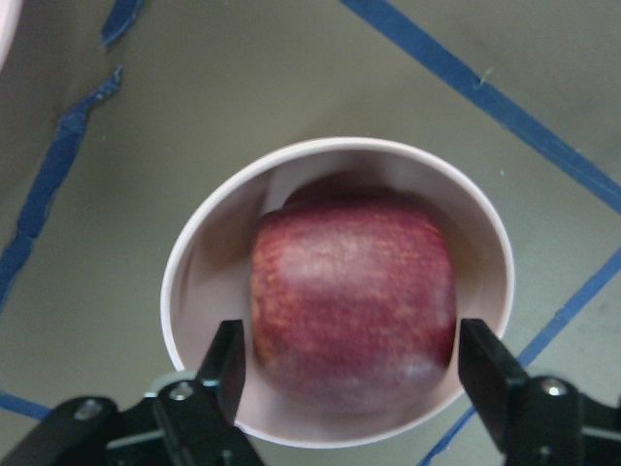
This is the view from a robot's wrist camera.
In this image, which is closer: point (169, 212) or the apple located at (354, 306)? the apple located at (354, 306)
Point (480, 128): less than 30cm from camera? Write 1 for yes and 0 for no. 1
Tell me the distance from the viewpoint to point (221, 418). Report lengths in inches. around 3.5in
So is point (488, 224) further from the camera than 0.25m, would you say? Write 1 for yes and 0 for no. 0
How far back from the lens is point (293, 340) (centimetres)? around 13.8cm
